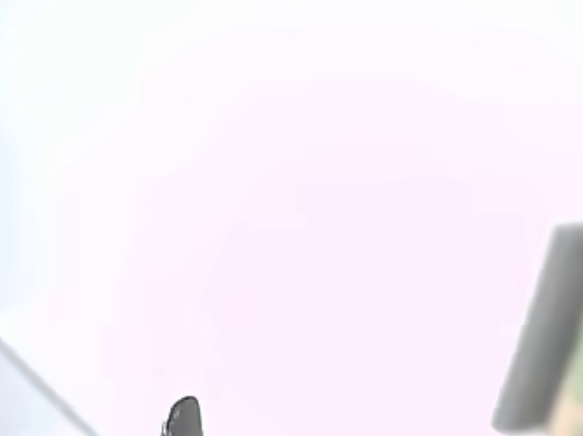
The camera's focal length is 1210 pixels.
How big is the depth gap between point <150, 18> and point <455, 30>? 11.2 centimetres
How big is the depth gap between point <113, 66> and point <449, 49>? 13.1 centimetres
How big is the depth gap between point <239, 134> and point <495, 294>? 7.9 centimetres
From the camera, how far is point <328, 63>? 42.4 centimetres
